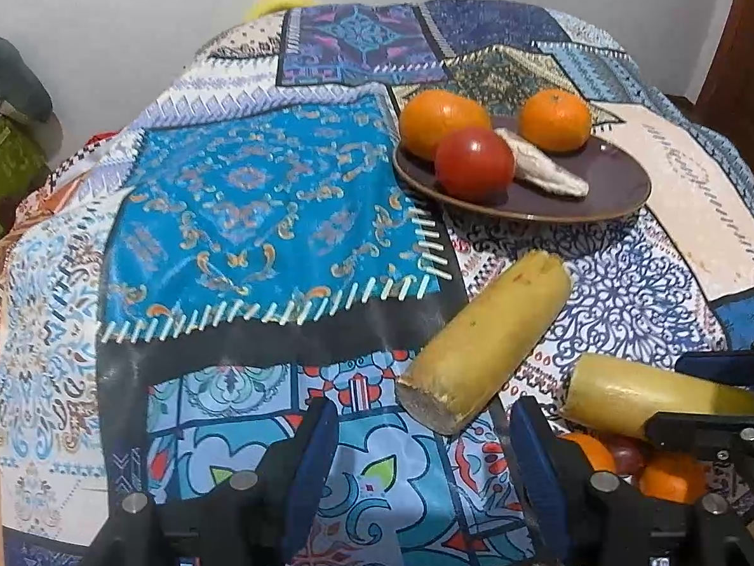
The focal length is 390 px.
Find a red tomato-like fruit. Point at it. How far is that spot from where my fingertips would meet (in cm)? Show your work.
Where the fingertips would meet: at (425, 408), depth ≈ 13.1 cm
Red tomato-like fruit: at (472, 158), depth ≈ 21.3 cm
Forward = object depth - fingertip depth = 21.3 - 13.1 = 8.2 cm
Right of the fingertips ≈ 2.7 cm
Down from the fingertips ≈ -11.9 cm
Straight-line distance = sqrt(forward^2 + right^2 + down^2) = sqrt(8.2^2 + 2.7^2 + (-11.9)^2) = 14.7 cm
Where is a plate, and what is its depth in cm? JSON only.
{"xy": [620, 184], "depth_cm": 25.8}
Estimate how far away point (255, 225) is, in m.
0.23
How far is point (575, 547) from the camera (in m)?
0.06
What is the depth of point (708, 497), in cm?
6.1
